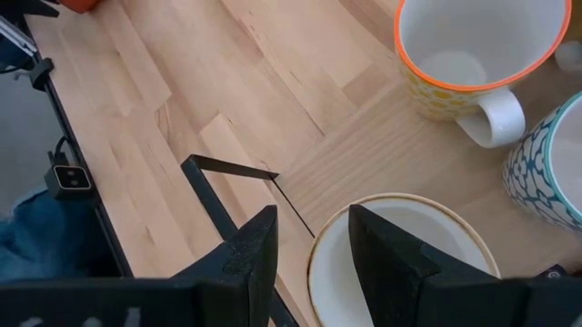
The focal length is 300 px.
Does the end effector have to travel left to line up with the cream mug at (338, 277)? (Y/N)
N
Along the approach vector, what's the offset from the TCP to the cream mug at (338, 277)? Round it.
4 centimeters
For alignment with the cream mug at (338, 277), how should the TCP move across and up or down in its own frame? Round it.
right by 2 centimeters and down by 6 centimeters
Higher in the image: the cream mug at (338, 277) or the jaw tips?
the jaw tips
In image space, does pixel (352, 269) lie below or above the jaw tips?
below
